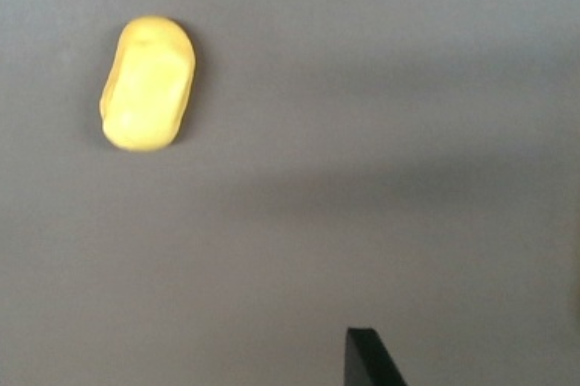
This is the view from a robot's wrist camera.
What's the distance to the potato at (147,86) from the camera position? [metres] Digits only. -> 0.390
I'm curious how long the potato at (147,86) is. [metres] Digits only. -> 0.092
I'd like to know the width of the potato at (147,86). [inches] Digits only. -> 2.1
